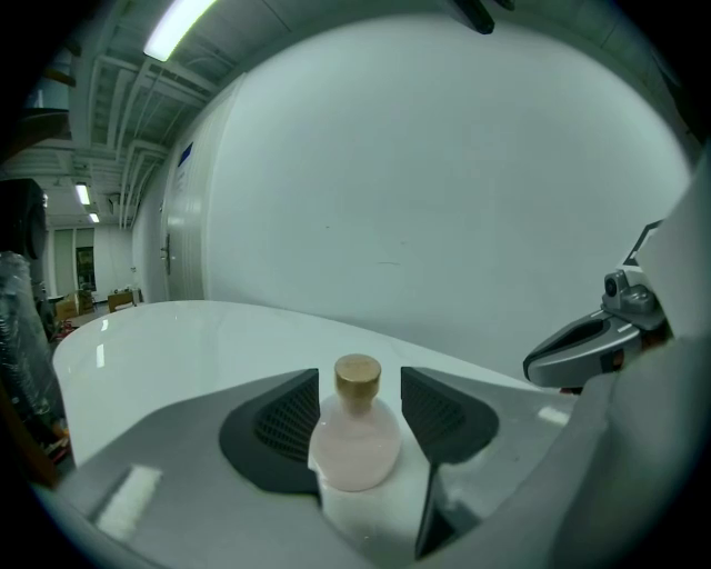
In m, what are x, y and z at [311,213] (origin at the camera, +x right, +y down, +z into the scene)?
(-0.128, -0.198, 0.430)

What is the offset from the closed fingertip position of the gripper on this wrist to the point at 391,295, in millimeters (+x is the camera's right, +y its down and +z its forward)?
(70, -33, 282)

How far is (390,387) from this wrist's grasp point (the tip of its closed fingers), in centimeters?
14.6

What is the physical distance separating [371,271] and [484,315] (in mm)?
284

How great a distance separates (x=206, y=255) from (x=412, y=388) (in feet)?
3.091

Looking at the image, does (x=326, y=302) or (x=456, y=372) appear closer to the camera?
(x=456, y=372)

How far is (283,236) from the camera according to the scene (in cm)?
46.8

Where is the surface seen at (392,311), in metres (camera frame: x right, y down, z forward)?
(0.082, 0.061, 0.396)

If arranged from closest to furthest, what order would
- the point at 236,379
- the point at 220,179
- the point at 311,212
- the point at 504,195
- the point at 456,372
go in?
the point at 236,379
the point at 456,372
the point at 504,195
the point at 311,212
the point at 220,179

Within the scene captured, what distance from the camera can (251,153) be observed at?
47.4 cm

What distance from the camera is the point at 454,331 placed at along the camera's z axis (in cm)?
35.4

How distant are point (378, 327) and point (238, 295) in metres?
0.546

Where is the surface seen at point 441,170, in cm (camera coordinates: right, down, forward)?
(18.7, -26.2, 31.4)

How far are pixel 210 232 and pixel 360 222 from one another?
0.710 meters

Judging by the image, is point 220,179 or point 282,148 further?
point 220,179

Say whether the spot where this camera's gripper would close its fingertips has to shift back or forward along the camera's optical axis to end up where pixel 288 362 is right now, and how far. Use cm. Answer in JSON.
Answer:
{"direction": "forward", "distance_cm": 14.5}

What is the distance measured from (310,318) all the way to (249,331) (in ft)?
0.525

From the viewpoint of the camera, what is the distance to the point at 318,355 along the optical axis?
0.942 feet

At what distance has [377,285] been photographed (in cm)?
40.0

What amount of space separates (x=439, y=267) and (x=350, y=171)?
32.0 cm

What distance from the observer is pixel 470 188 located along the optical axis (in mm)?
301

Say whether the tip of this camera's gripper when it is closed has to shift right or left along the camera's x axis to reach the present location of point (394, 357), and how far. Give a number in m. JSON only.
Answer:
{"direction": "right", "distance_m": 0.059}

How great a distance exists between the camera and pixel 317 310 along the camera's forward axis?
0.465m

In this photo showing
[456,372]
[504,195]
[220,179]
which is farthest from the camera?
[220,179]

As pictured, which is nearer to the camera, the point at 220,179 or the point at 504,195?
the point at 504,195

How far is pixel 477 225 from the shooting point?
0.310 m

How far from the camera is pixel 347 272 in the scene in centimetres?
42.1
